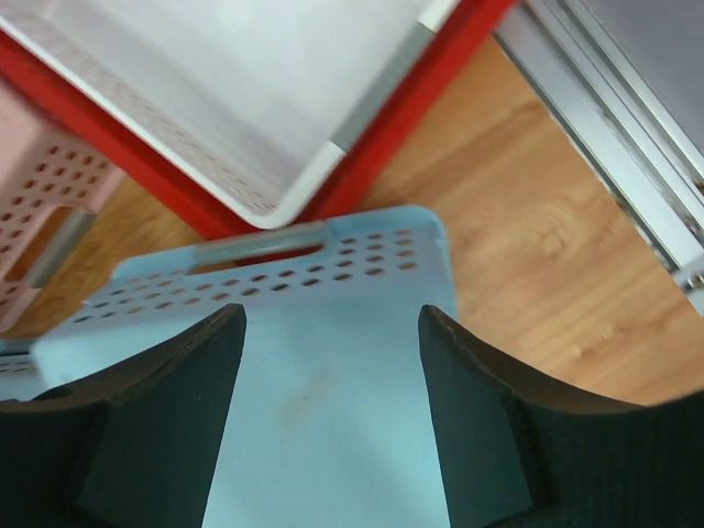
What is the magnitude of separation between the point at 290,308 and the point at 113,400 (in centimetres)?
11.2

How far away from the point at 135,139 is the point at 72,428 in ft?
0.841

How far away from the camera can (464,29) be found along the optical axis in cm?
23.6

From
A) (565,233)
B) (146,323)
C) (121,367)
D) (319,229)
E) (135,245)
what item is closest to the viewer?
(121,367)

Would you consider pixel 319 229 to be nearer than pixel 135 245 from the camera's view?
Yes

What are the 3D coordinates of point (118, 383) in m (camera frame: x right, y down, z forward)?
(-0.044, 0.023, 0.081)

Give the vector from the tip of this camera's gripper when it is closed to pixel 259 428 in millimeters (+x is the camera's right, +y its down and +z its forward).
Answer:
(-35, 57, 47)

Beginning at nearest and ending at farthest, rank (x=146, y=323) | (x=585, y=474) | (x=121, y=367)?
(x=585, y=474) < (x=121, y=367) < (x=146, y=323)

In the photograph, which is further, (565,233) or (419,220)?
(565,233)

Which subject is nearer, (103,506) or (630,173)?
(103,506)

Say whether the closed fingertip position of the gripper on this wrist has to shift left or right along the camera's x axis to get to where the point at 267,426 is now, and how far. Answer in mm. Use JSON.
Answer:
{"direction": "left", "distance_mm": 31}

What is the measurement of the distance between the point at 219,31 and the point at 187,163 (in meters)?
0.146

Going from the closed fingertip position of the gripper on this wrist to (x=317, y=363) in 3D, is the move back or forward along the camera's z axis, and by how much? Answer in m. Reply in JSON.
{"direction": "forward", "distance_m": 0.039}

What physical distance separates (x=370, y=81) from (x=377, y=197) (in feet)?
0.282

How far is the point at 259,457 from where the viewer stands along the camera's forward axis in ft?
0.654

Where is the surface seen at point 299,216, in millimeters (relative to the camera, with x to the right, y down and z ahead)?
(-29, -27, 255)

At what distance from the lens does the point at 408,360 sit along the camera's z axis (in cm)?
18.6

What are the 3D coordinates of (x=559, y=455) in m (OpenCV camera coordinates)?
(0.027, 0.025, 0.054)

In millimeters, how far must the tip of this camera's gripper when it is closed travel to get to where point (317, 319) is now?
36

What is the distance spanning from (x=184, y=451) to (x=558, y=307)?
0.287 meters

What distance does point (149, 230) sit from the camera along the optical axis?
348 mm

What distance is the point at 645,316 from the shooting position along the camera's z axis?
304 millimetres

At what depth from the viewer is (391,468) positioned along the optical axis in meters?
0.197

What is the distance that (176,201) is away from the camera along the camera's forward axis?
264mm

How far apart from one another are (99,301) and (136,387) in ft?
0.571

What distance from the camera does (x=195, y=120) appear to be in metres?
0.337

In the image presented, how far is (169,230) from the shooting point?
34.5 centimetres
